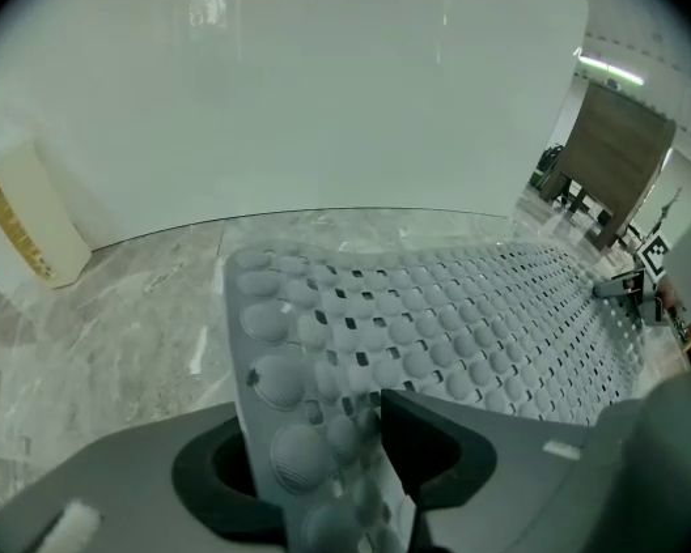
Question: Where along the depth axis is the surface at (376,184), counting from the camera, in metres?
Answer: approximately 0.273 m

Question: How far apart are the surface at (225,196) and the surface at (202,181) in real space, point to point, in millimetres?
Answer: approximately 35 mm

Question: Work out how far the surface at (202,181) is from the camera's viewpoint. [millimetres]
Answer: approximately 196 mm

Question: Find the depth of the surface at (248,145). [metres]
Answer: approximately 0.189 m

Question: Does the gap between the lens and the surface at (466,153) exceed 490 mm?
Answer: no

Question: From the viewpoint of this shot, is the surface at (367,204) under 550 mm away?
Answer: yes

